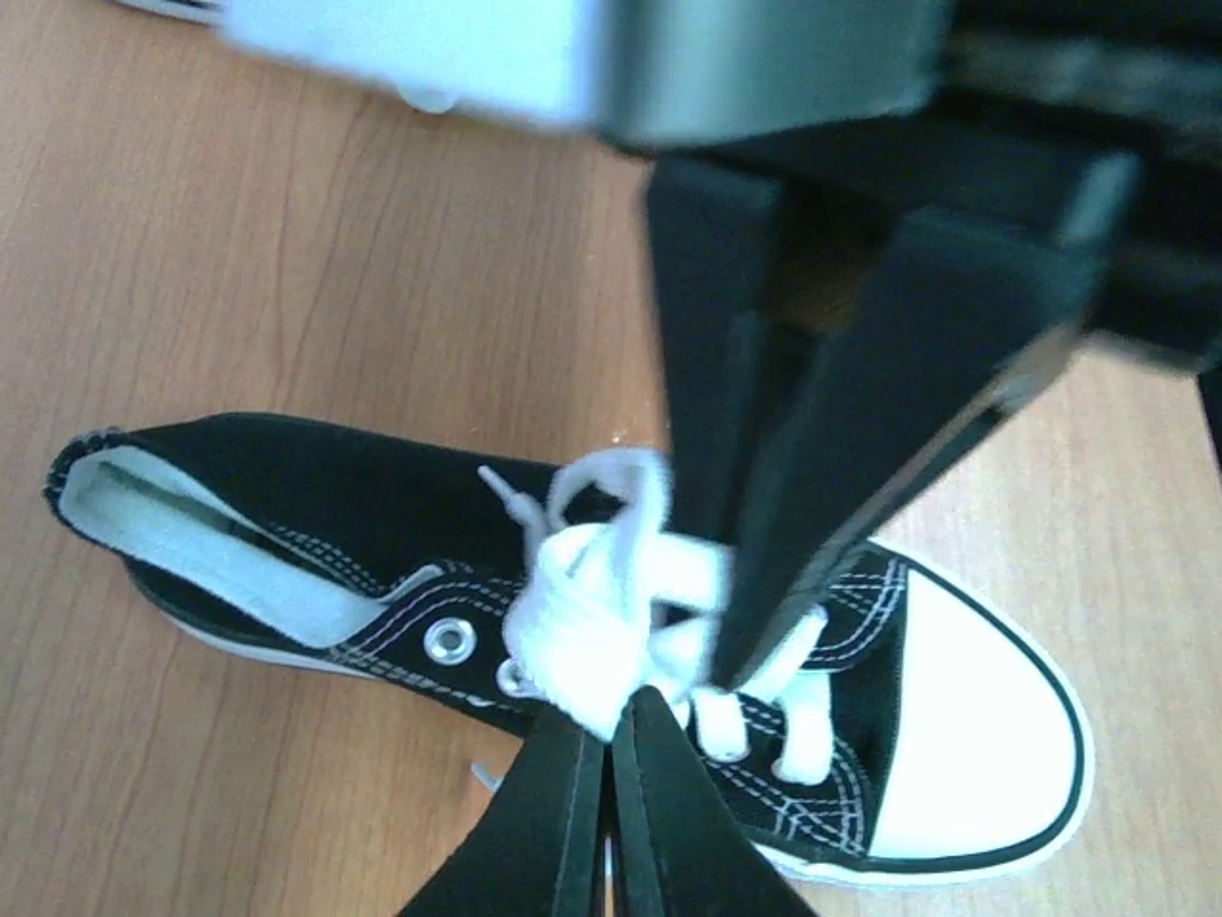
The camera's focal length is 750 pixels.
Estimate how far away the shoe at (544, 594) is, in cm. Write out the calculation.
Real size ≈ 24.3 cm
Edges: (139, 432), (1085, 810)
Size in pixels = √((1085 − 139)² + (810 − 432)²) = 1019 px
Depth = focal length × real size / size in pixels = 750 × 24.3 / 1019 = 17.9 cm
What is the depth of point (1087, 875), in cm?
20.4
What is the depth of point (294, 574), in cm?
17.6
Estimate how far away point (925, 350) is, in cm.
8.1
